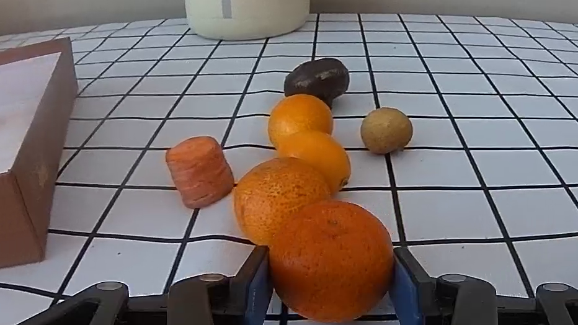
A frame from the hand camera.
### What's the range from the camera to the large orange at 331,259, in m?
0.124 meters

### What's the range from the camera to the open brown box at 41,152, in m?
0.198 meters

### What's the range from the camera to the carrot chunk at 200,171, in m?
0.202 meters

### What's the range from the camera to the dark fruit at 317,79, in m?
0.279 meters

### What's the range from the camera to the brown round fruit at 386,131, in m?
0.239 meters

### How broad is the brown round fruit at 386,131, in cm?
2.8 centimeters

